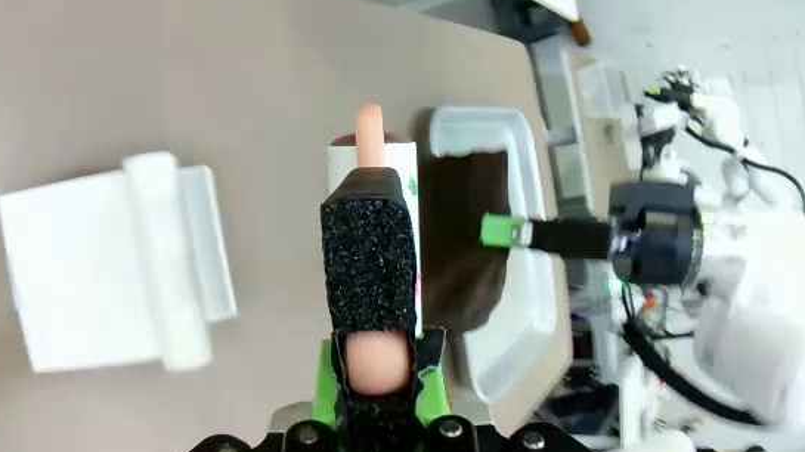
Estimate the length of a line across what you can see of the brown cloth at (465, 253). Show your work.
Physical size ≈ 14.7 cm
Opposite edges: (462, 156), (468, 329)
Size in the image = √((468 − 462)² + (329 − 156)²) = 173 px
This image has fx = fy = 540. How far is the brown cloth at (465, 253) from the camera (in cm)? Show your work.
Distance from the camera = focal length × physical size / size in the image = 540 × 14.7 / 173 = 45.9 cm
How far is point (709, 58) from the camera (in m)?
2.87
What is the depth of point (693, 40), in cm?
292.7
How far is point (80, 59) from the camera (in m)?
0.31
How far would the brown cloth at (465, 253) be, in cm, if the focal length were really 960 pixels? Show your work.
Distance from the camera = focal length × physical size / size in the image = 960 × 14.7 / 173 = 81.6 cm
